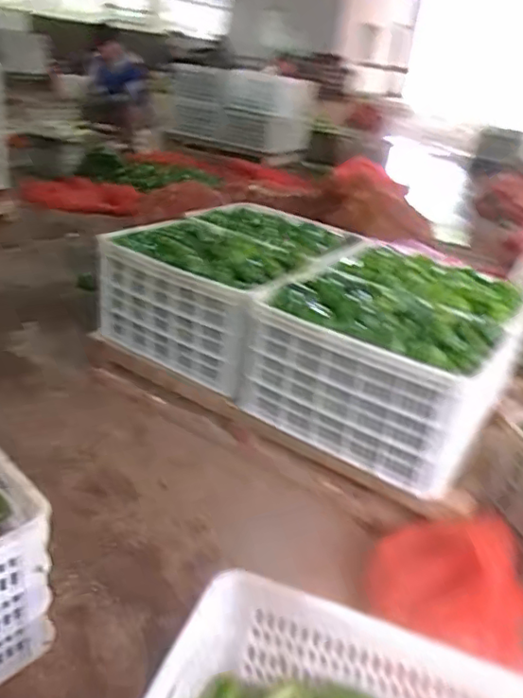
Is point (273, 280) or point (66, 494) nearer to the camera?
point (66, 494)

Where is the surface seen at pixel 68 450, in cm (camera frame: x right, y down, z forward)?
(-44.6, 23.5, 136.9)

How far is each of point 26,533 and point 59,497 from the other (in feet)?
1.489

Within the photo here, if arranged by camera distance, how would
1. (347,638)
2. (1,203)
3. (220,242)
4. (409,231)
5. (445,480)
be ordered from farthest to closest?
(409,231) > (1,203) > (220,242) > (445,480) > (347,638)

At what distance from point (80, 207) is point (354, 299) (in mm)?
1867

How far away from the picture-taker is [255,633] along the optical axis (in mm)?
829

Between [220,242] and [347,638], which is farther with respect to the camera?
[220,242]

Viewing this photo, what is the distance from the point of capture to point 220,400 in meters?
1.456

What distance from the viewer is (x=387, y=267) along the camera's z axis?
5.266 feet

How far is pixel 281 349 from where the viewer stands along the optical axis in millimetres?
1271

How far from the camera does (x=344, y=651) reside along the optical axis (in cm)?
78.8

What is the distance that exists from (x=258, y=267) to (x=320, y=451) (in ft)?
1.514

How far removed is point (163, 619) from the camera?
41.36 inches

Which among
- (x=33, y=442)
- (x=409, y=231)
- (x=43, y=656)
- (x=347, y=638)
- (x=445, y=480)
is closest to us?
(x=347, y=638)

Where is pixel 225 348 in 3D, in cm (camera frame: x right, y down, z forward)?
(-8.5, -0.1, 139.5)

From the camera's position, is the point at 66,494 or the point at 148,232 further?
the point at 148,232

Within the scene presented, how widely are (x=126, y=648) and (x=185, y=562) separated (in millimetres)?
193

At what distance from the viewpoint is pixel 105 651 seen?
3.268ft

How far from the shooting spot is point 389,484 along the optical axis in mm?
1257

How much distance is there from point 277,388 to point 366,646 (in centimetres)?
63.1

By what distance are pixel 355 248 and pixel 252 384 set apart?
22.10 inches

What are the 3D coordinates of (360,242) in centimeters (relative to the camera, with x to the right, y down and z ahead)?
(29.2, -31.3, 172.8)

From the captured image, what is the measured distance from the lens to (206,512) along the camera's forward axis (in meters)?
1.342
